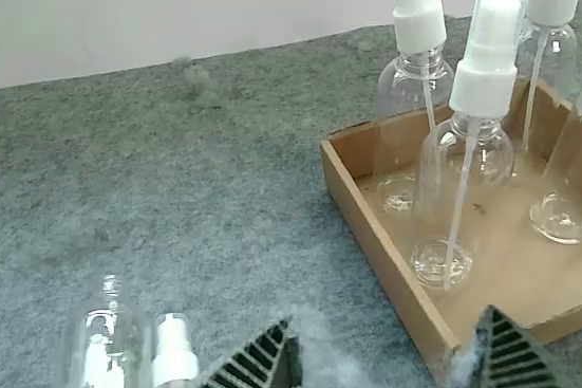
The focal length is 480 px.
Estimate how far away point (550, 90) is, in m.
0.297
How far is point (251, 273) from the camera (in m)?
0.281
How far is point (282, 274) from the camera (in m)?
0.279
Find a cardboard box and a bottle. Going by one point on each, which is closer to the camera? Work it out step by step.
Cardboard box: at (555, 288), depth ~ 26.4 cm
Bottle: at (416, 81), depth ~ 23.5 cm
Compare the depths: 23.5 < 26.4
Answer: bottle
